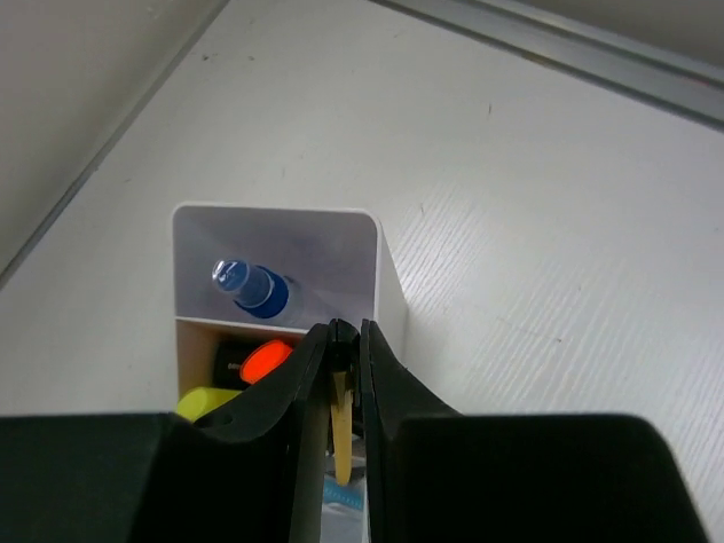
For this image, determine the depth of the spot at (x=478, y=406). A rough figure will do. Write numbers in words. two hundred seventy-eight millimetres
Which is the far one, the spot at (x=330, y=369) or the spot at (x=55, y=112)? the spot at (x=55, y=112)
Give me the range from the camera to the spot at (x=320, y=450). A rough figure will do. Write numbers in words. one hundred eight millimetres
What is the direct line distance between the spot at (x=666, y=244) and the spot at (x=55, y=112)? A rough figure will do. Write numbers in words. four hundred sixty-seven millimetres
